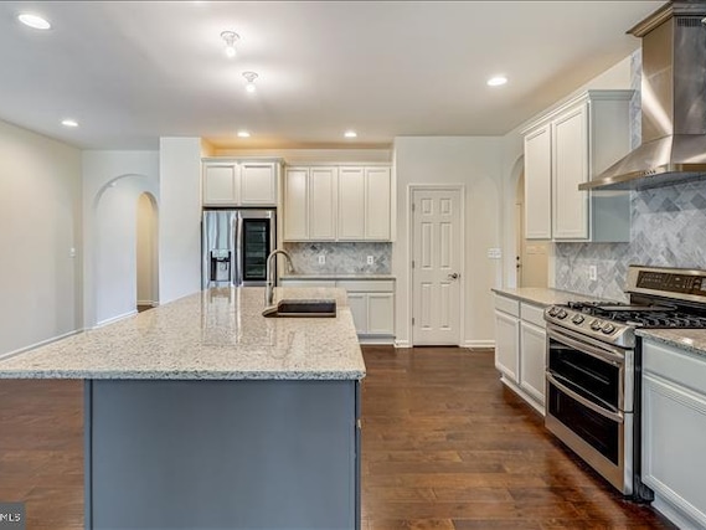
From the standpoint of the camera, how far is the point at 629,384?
2.24 meters

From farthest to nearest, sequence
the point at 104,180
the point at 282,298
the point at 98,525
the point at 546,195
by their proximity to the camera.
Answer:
the point at 104,180
the point at 546,195
the point at 282,298
the point at 98,525

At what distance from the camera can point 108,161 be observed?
6.24 metres

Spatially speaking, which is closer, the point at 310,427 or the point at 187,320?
the point at 310,427

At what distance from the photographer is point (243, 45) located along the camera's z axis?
2962 millimetres

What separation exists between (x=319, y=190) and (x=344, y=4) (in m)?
3.39

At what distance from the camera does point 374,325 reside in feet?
18.5

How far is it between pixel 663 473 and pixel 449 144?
14.3ft

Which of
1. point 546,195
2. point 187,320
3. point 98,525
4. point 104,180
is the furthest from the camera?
point 104,180

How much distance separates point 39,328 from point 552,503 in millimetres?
5873

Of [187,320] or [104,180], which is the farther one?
[104,180]

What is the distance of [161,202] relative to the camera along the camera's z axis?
5442 millimetres

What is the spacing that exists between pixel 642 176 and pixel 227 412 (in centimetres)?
254

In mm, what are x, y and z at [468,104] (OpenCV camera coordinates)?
(1137, -1585, 4338)

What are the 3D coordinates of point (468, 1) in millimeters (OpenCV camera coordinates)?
(653, -1497, 2493)

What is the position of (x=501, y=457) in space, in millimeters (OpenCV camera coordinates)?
(919, 1192, 2724)

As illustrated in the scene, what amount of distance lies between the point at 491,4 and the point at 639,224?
1798 mm

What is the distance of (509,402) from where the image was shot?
12.1ft

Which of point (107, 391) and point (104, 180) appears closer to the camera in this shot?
point (107, 391)

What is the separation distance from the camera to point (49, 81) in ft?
11.6

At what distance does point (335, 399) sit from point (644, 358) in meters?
1.68

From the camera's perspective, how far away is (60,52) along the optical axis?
3.02m

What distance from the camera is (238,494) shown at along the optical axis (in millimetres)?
1379
